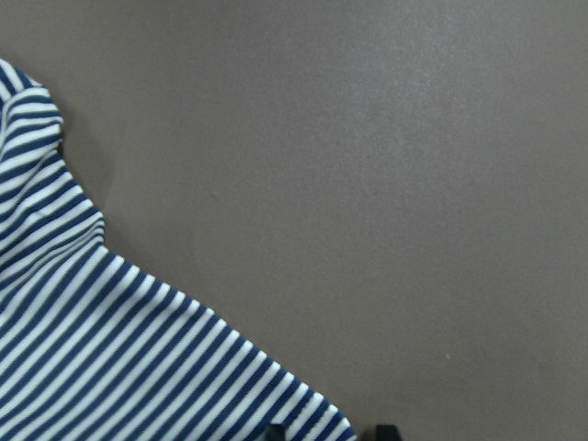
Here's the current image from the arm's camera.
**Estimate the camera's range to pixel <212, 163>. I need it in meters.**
Estimated at 0.164 m.

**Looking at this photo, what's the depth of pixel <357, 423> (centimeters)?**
15.5 cm or so.

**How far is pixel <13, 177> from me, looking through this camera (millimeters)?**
I'd say 147 mm.

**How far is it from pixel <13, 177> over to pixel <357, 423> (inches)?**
Straight line: 5.9 in.

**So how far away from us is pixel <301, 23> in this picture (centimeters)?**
17.1 cm or so.

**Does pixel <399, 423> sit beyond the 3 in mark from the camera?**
Yep

